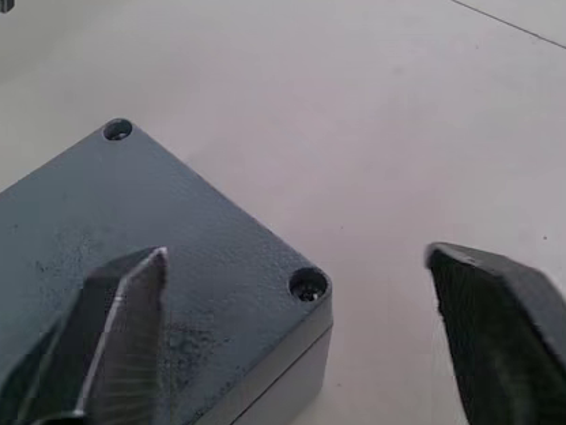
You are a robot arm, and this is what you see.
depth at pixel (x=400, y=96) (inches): 8.5
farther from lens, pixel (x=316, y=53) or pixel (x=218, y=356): pixel (x=316, y=53)
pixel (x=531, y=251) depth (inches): 6.5
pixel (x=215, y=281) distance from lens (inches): 4.2
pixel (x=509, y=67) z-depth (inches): 8.8
